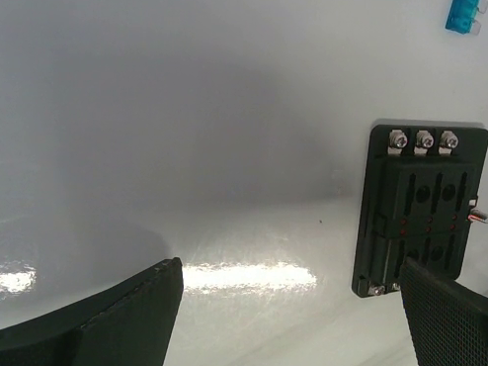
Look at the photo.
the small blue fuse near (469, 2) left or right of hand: Right
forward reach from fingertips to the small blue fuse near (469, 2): 99 mm
